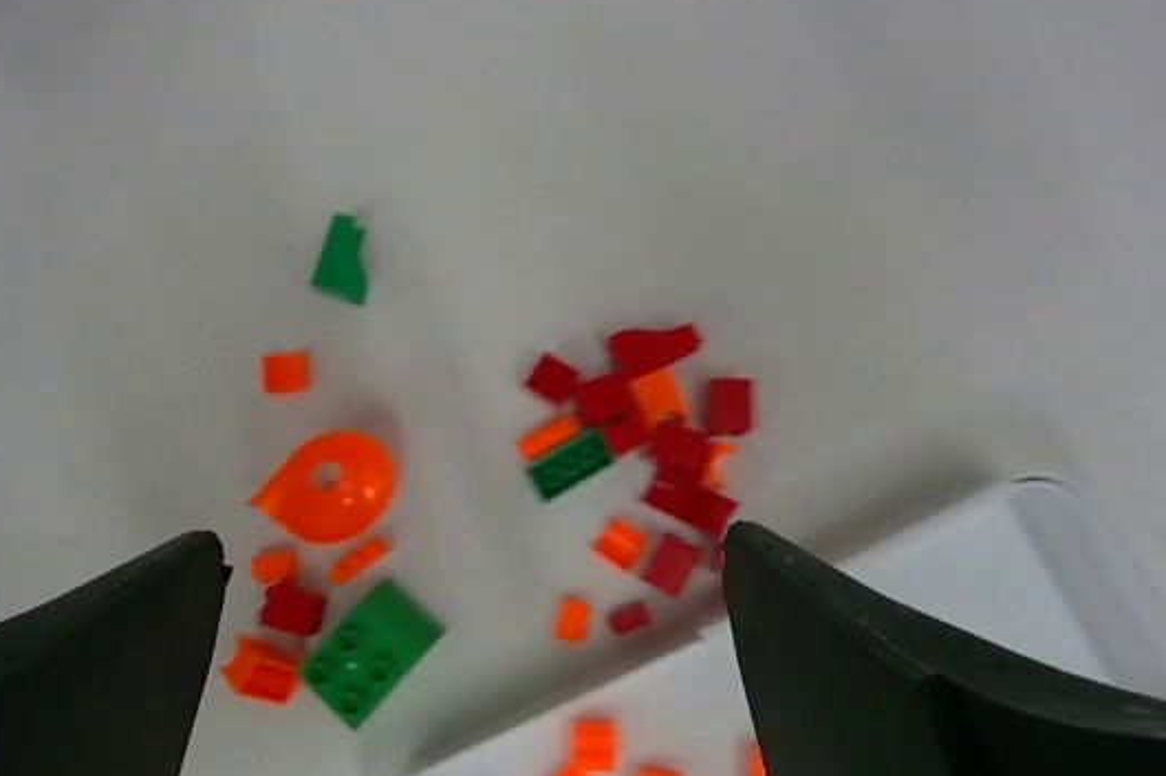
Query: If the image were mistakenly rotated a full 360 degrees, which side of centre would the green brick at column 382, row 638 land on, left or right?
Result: Left.
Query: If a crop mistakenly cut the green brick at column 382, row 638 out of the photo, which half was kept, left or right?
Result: Right.
